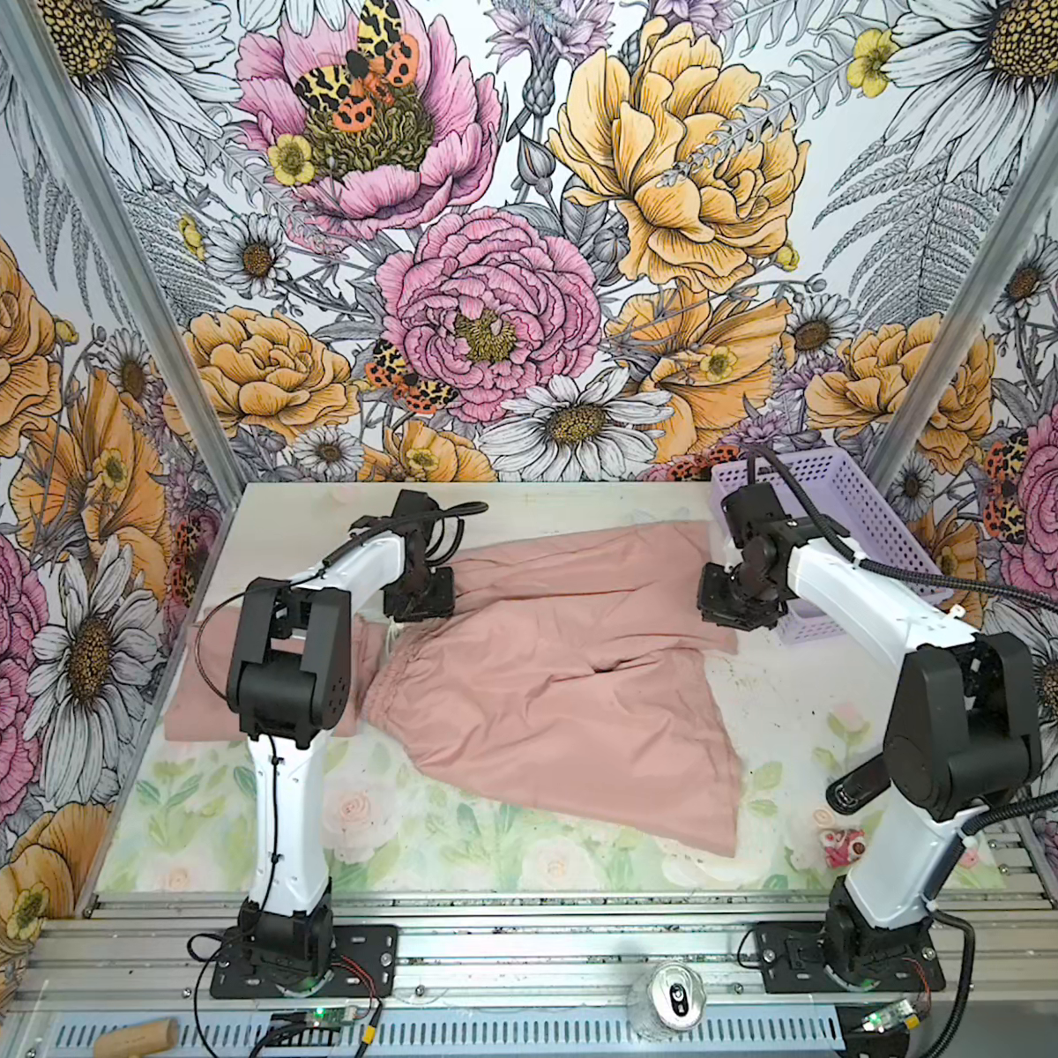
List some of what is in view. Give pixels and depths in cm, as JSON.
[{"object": "aluminium front rail", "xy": [114, 957], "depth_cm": 75.9}]
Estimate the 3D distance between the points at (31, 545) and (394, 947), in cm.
61.6
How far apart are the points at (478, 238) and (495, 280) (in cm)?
6.4
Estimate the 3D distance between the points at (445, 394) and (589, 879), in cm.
75.8
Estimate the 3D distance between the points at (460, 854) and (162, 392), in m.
0.820
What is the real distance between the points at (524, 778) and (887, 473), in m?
0.867
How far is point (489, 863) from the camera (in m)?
0.826
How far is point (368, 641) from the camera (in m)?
1.011
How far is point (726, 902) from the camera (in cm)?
81.9
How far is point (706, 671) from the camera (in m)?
0.997
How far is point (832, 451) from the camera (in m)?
1.198
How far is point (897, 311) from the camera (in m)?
1.013
